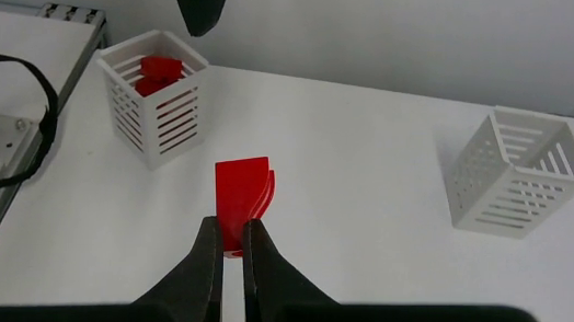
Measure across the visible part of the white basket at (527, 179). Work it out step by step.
True size ≈ 13.0 cm
Opposite edges: (505, 236), (526, 111)
Size in the image = √((526 − 505)² + (236 − 111)²) = 127 px
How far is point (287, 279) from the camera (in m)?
0.094
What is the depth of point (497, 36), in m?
0.620
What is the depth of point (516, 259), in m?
0.439
